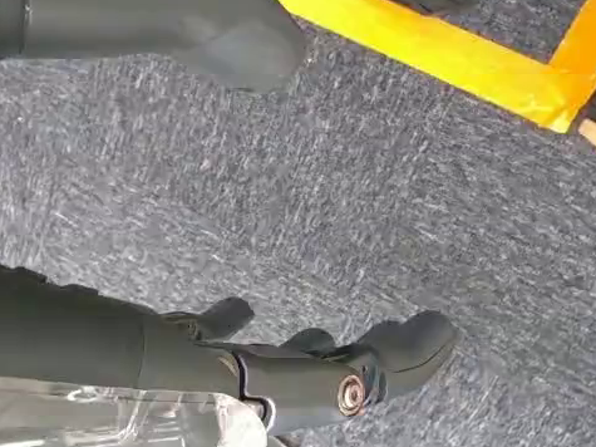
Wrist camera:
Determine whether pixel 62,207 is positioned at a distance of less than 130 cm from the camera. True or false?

true

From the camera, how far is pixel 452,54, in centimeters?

63.3 cm

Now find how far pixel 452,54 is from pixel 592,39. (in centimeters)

15.1 cm

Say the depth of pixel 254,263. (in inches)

32.0 in

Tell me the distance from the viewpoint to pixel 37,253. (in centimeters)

96.8 cm

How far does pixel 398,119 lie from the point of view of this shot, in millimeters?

679 mm

